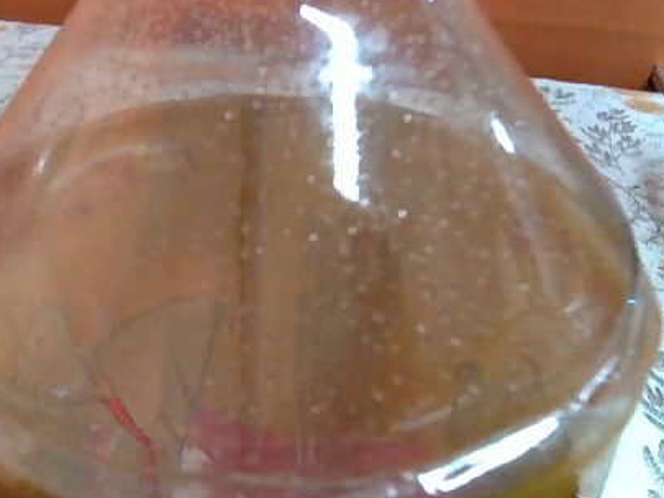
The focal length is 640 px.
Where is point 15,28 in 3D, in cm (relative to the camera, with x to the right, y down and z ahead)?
(-30.6, -21.4, 59.6)

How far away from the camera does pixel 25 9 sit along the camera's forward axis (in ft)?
2.135

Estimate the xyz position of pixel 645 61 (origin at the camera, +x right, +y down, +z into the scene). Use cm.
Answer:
(26.0, -15.7, 56.3)

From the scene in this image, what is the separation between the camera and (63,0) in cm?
63.5

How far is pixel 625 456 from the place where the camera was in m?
0.215

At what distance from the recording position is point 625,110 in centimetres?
48.3

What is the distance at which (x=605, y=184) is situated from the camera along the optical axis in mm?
370

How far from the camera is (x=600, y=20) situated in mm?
551

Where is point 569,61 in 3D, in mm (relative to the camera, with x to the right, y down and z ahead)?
(202, -160, 571)

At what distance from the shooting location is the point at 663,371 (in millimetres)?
250

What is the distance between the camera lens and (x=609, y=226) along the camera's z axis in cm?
33.9

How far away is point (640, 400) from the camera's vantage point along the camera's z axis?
23.7 cm
